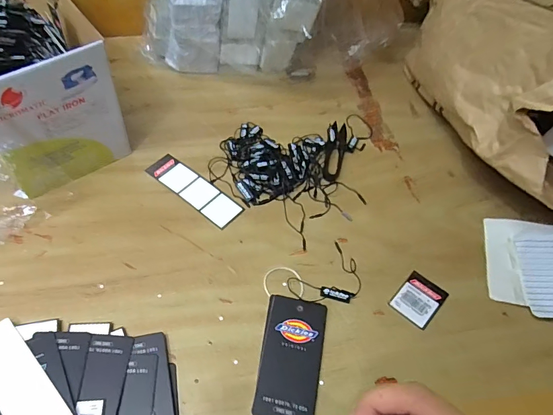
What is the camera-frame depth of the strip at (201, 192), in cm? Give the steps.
Opposite edges: (157, 161), (233, 219)
Real size across the view: about 10.7 cm
Size in pixels = sqrt((233 - 157)^2 + (219 - 161)^2) = 96 px
Focal length: about 380 px
Distance from the camera = focal length * real size / size in pixels = 380 * 10.7 / 96 = 42.4 cm
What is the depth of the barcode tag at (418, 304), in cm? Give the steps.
Opposite edges: (431, 281), (404, 318)
Real size across the view: about 4.3 cm
Size in pixels = sqrt((431 - 404)^2 + (318 - 281)^2) = 46 px
Distance from the camera = focal length * real size / size in pixels = 380 * 4.3 / 46 = 35.5 cm
